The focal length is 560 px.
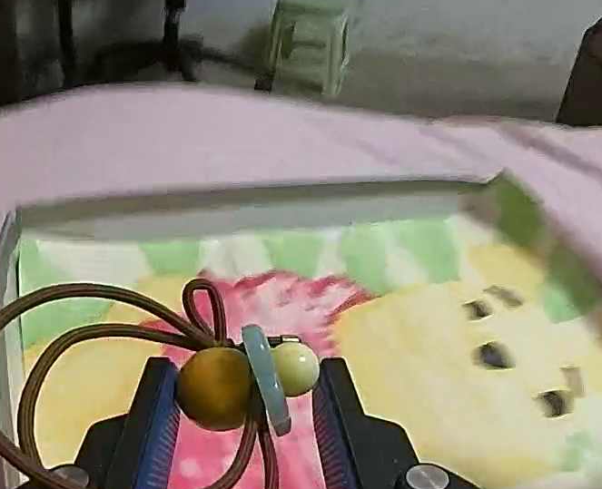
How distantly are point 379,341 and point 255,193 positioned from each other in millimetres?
119

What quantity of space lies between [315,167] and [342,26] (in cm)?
154.7

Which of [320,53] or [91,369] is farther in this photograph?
[320,53]

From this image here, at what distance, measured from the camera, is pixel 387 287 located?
337 millimetres

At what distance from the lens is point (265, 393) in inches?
4.15

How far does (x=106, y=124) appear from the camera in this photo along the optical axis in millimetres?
458

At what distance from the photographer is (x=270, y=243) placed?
13.54 inches

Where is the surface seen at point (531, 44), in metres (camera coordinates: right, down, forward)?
(1.126, -0.943, 2.410)

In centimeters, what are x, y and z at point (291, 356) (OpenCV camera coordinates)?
(-0.2, 2.3, 11.6)

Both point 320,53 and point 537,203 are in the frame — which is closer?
point 537,203

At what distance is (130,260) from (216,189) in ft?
0.221

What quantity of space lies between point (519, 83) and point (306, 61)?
46.61 inches

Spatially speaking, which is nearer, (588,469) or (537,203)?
(588,469)

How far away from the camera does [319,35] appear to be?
1843 mm

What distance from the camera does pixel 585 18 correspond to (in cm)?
238.4

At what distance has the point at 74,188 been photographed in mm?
378

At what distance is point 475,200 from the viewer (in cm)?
42.0

